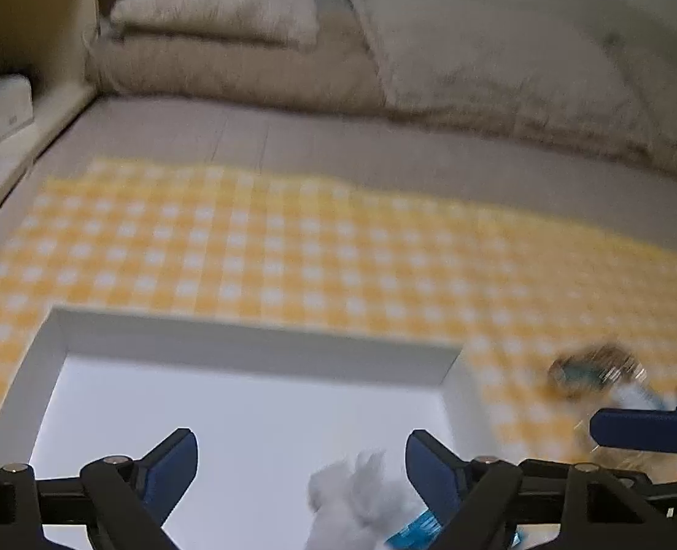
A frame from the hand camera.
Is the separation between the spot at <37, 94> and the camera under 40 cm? No.
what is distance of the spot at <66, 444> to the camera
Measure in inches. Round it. 10 in.
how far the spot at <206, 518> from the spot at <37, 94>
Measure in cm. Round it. 78 cm.
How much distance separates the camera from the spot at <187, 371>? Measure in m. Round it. 0.32 m.
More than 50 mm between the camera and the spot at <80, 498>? Yes.
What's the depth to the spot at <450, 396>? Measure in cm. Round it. 34 cm.
